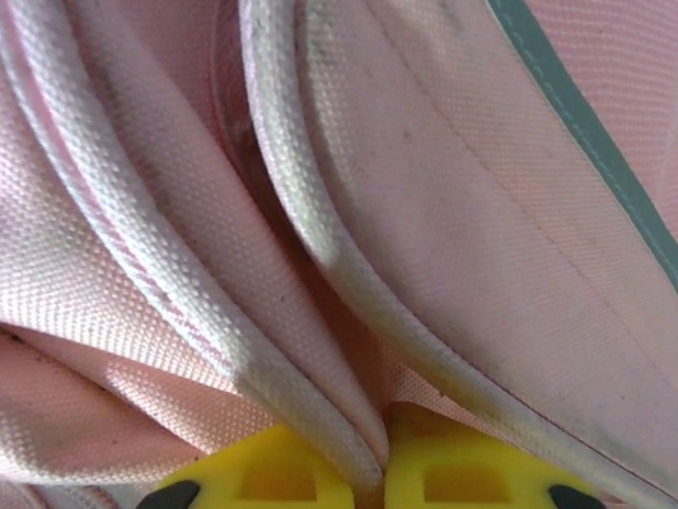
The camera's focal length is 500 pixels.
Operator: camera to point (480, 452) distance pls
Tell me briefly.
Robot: Looking through the camera, point (480, 452) is about 3 inches away.
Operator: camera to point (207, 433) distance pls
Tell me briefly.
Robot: Looking through the camera, point (207, 433) is about 3 inches away.
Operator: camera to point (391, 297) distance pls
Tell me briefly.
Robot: Looking through the camera, point (391, 297) is about 3 inches away.
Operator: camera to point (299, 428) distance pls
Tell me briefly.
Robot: Looking through the camera, point (299, 428) is about 3 inches away.
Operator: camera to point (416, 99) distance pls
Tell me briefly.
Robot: Looking through the camera, point (416, 99) is about 3 inches away.
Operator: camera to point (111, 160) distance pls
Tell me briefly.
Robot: Looking through the camera, point (111, 160) is about 2 inches away.
